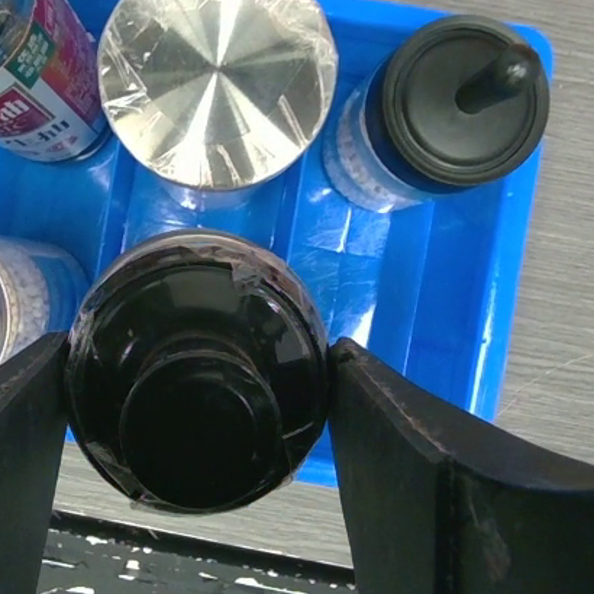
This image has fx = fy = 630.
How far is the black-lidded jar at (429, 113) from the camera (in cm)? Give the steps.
Real size ≈ 5.7 cm
Endpoints: (383, 64), (491, 180)
Size in the image = √((491 − 383)² + (180 − 64)²) = 158 px
Distance = focal length × real size ÷ size in the image = 630 × 5.7 ÷ 158 = 22.7 cm
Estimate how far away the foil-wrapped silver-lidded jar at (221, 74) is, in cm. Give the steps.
Real size ≈ 6.7 cm
Endpoints: (122, 0), (311, 142)
Size in the image = √((311 − 122)² + (142 − 0)²) = 236 px
Distance = focal length × real size ÷ size in the image = 630 × 6.7 ÷ 236 = 17.9 cm
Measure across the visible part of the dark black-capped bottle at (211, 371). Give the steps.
Real size ≈ 5.3 cm
Endpoints: (67, 371), (325, 371)
Size in the image = 325 − 67 = 258 px
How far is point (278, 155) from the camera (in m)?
0.18
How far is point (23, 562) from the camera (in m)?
0.11
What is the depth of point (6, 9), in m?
0.17
